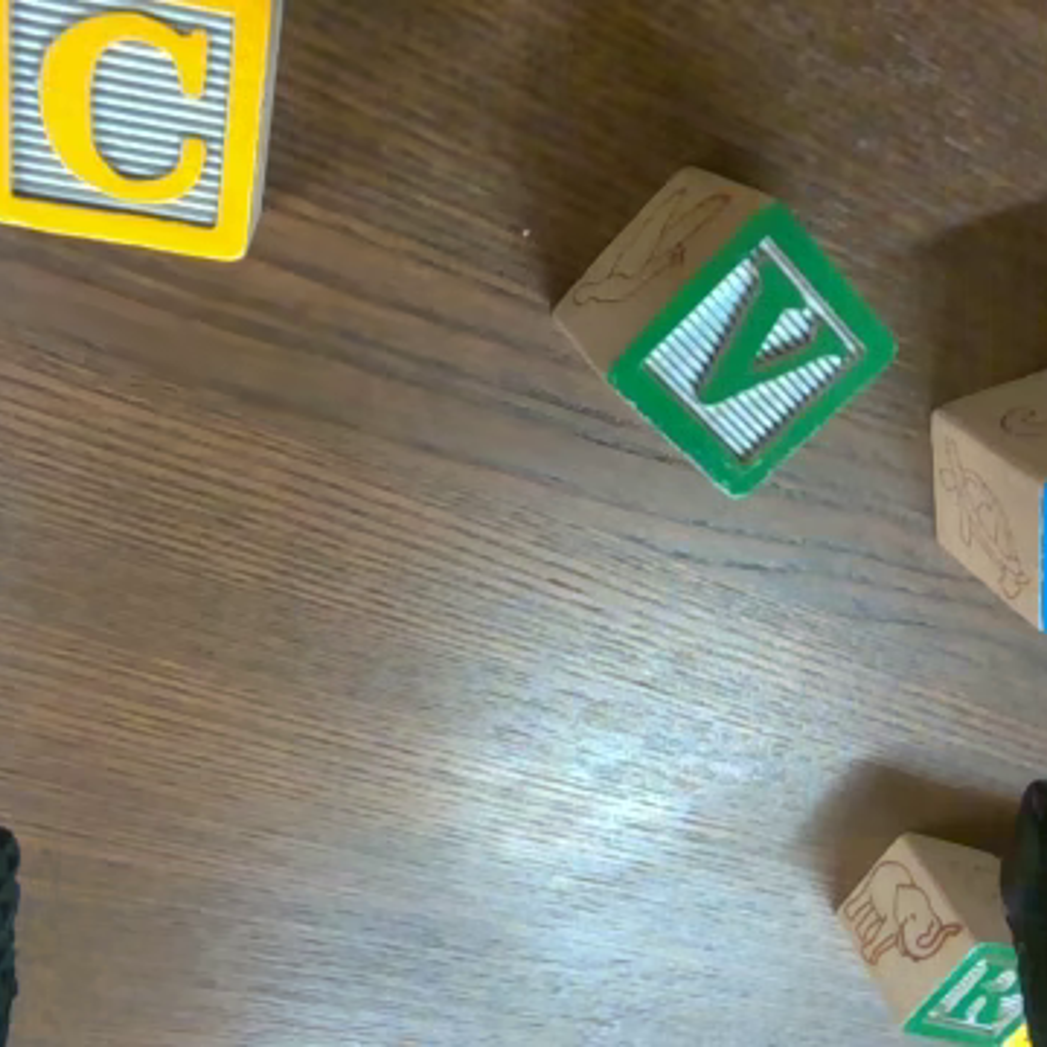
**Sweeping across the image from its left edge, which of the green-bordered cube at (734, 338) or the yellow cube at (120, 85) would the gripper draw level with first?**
the yellow cube

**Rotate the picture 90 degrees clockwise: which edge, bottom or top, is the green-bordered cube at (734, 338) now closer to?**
bottom

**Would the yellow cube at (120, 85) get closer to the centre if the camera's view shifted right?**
no

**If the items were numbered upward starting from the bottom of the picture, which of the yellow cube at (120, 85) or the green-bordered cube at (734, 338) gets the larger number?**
the yellow cube

